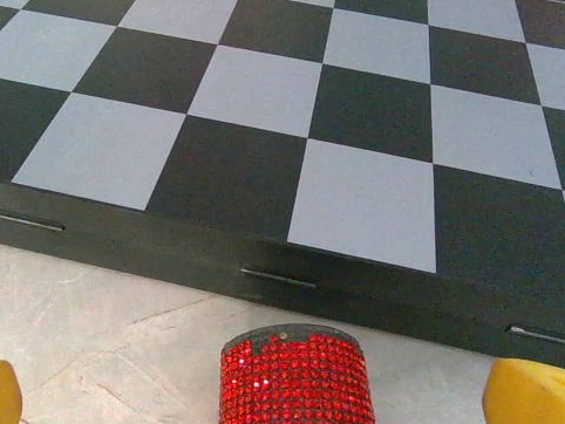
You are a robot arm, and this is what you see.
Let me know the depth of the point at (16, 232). 14.1 centimeters
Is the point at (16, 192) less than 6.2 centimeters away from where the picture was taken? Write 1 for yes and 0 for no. 0
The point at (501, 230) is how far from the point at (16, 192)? 13.8 centimeters
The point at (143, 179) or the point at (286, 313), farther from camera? The point at (286, 313)
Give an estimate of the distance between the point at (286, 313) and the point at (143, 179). 6.4 centimeters
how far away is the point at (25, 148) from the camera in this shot 13.1 centimeters
